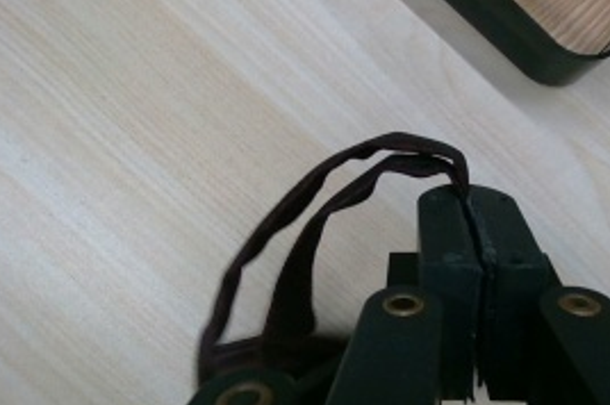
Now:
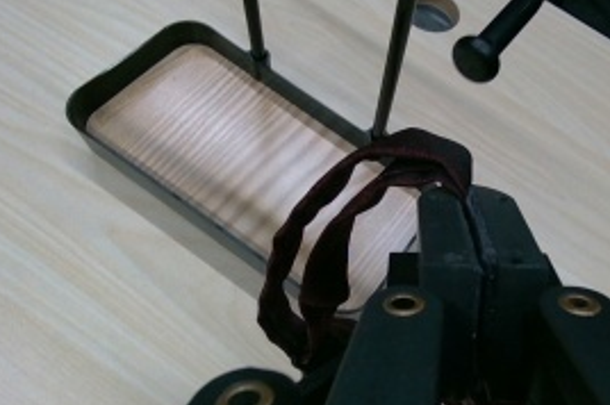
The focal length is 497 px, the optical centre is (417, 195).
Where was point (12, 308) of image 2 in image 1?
out of view
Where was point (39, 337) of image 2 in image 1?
[178, 39]
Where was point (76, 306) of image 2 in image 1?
[219, 8]
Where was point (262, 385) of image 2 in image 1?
on the gripper
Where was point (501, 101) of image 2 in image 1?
out of view
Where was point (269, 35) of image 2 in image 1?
out of view
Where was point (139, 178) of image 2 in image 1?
out of view
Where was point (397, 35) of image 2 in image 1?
out of view
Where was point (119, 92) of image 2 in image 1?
out of view
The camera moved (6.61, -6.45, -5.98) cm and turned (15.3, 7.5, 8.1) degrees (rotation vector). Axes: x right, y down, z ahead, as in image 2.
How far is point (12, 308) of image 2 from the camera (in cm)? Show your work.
Same point in image 1: out of view, so can't triangulate
Depth ≈ 24.3 cm
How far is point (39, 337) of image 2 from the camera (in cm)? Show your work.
Same point in image 1: (178, 39)
Lens distortion: small
Corrected for the turn = (178, 39) rotated by (-15.3, -7.5, -8.1) degrees = (92, 211)
Shift in y = 211 - 337 = -126 px
Pixels from centre = 211 - 195 = 16 px
Depth = (focal length × move down - pixels from centre × move ahead) / shift = (497 × (-6.45) - 16 × (-5.98)) / (-126) = (-3205.65 - (-95.68)) / (-126) = -3109.97 / (-126) = 24.7 cm
